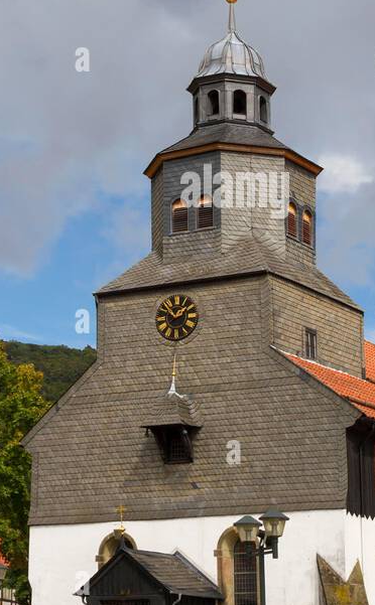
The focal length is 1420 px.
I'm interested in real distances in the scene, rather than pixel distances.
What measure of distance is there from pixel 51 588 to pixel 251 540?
715 centimetres

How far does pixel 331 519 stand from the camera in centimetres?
3807

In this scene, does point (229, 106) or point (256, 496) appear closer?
point (256, 496)

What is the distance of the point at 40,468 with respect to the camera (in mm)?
43534

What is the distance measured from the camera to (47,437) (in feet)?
143

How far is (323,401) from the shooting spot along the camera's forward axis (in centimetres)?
3922

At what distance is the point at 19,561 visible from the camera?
54.4 metres

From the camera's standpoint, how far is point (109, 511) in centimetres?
4179

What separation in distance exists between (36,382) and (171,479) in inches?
726

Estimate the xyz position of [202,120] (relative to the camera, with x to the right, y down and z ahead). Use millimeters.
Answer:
(483, -6054, 47004)

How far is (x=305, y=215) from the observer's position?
1819 inches

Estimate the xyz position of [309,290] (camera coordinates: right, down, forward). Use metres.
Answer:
(3.75, -0.37, 43.43)

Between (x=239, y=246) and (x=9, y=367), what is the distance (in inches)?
650

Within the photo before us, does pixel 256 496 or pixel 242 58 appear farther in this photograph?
pixel 242 58

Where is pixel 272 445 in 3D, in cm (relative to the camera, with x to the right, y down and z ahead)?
(237, 397, 3963)

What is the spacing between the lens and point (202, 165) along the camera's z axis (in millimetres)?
44735

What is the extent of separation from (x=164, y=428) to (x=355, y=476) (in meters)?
5.79

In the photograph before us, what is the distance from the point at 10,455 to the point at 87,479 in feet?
38.4

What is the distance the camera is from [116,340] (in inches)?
1721

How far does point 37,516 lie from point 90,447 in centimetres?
261
